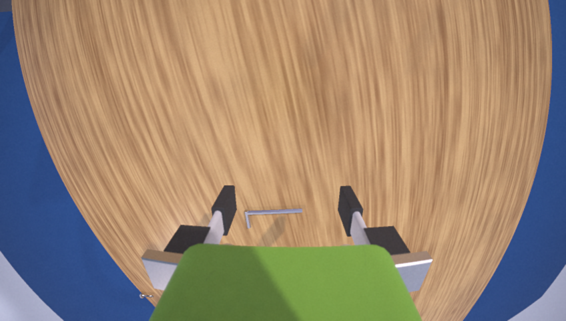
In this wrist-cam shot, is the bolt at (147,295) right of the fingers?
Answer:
no
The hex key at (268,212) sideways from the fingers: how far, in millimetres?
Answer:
15 mm to the left
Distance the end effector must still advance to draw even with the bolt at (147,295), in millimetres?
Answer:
around 71 mm
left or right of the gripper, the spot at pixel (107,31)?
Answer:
left
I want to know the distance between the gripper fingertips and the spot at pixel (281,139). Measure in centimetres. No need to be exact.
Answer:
around 5 cm
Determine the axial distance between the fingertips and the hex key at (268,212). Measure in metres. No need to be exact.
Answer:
around 0.05 m
